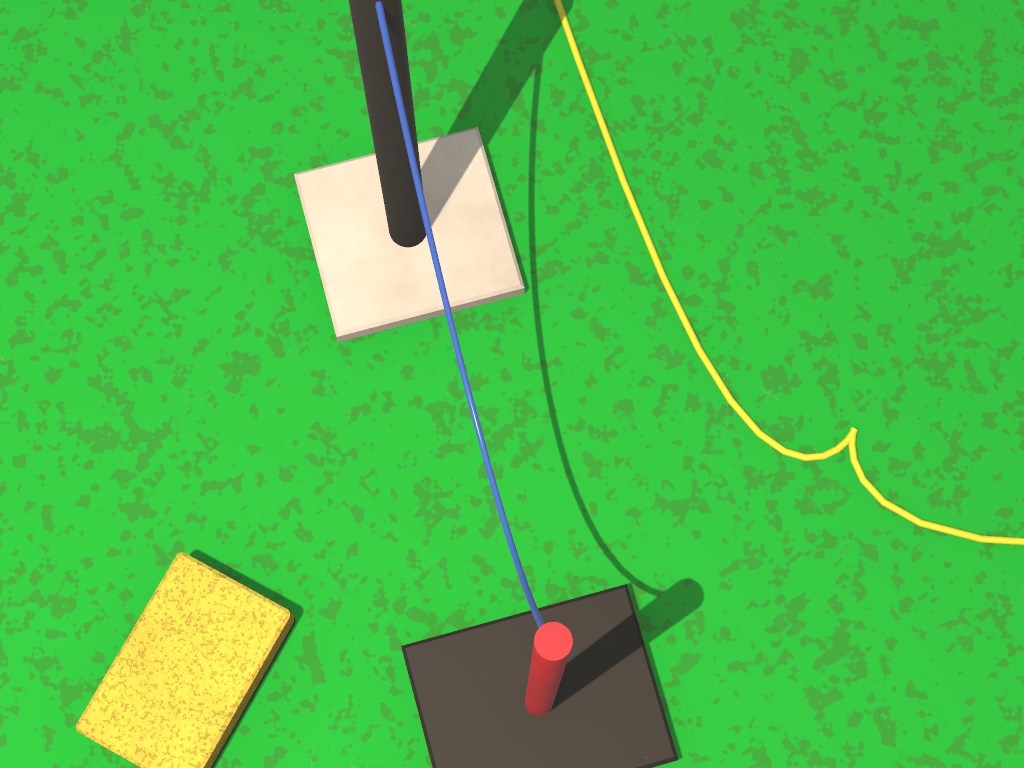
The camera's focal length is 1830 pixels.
distance camera the sponge at (186, 669)
A. 97 cm
B. 65 cm
=> A
If I'm looking through this camera, how far away is the spot at (154, 115)?
A. 108 cm
B. 27 cm
C. 54 cm
D. 214 cm
=> A
I'd like the distance from the camera to the spot at (186, 363).
A. 104 cm
B. 155 cm
C. 230 cm
=> A
If you stretched a string from the spot at (693, 752) straight to the sponge at (186, 669), how long would it be?
A. 43 cm
B. 27 cm
=> B
Work out how far the spot at (108, 474) is from the camera's viewpoint.
A. 183 cm
B. 102 cm
=> B
